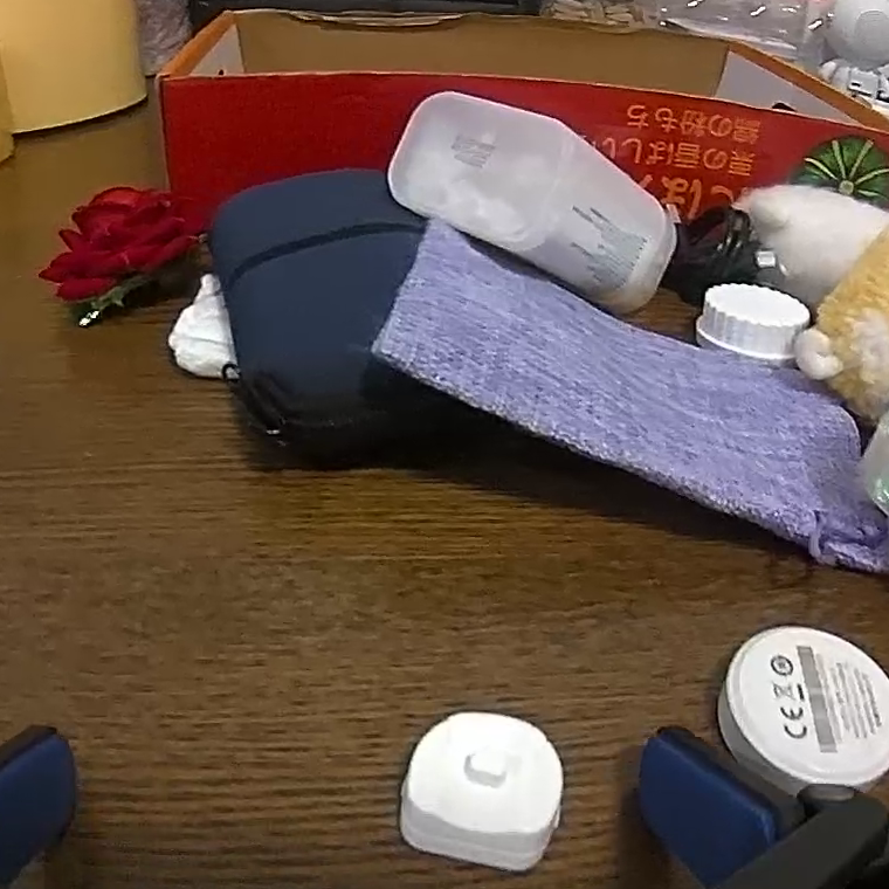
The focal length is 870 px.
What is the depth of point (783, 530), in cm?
19.2
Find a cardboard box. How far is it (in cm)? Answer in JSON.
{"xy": [270, 92], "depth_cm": 29.5}
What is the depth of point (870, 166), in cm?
30.8
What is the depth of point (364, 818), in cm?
15.0
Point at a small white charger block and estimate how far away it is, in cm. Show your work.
Pixel: (484, 779)
Opposite edges: (408, 772), (559, 804)
Size in the image = sqrt((559 - 408)**2 + (804 - 772)**2) = 154 px
Actual size ~ 2.7 cm
Depth = focal length * actual size / size in the image = 870 * 2.7 / 154 = 15.3 cm
